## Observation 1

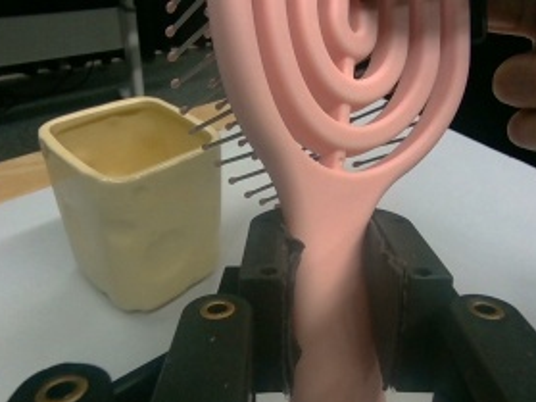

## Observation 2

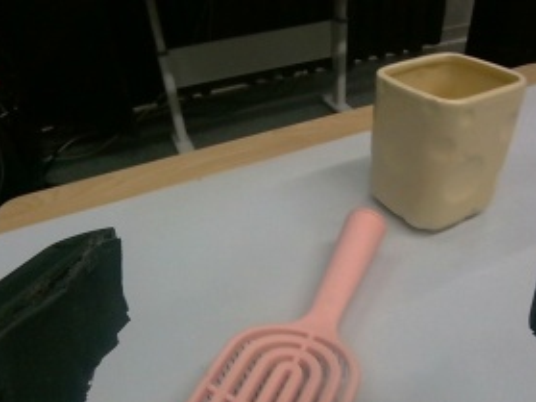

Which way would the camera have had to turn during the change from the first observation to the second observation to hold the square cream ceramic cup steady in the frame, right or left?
right
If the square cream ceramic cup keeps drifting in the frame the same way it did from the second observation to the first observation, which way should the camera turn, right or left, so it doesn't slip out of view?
left
